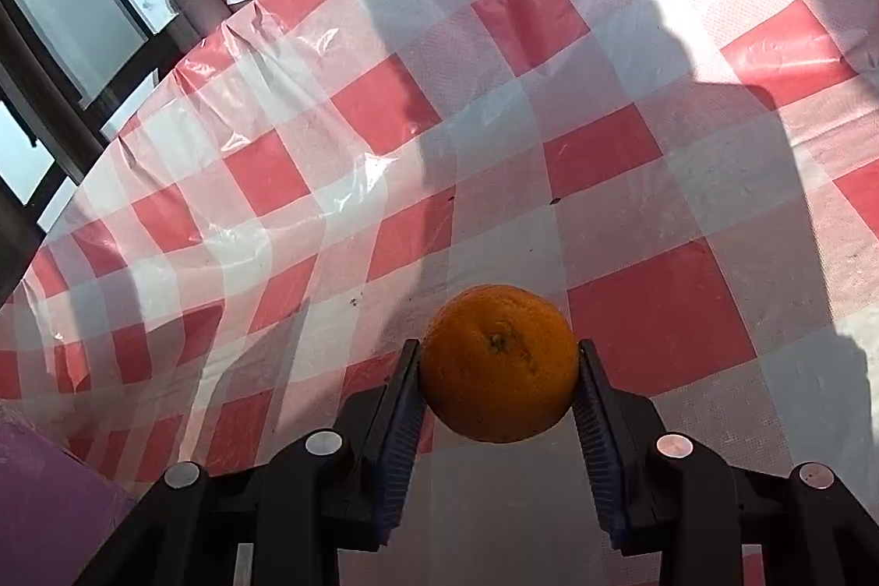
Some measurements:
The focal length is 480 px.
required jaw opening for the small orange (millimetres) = 35
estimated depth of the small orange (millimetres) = 99
